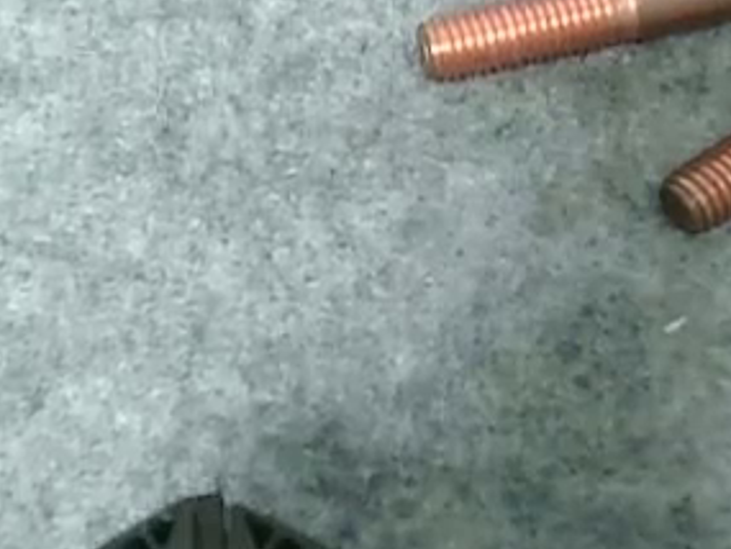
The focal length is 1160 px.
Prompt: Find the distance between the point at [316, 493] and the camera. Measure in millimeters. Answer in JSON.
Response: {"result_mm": 153}

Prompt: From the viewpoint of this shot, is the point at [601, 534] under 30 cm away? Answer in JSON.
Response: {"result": true}

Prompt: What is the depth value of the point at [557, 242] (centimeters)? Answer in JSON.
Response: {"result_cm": 16.5}

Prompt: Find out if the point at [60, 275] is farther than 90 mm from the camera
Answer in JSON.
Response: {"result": true}

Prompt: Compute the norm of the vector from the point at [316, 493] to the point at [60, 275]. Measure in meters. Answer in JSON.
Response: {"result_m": 0.047}

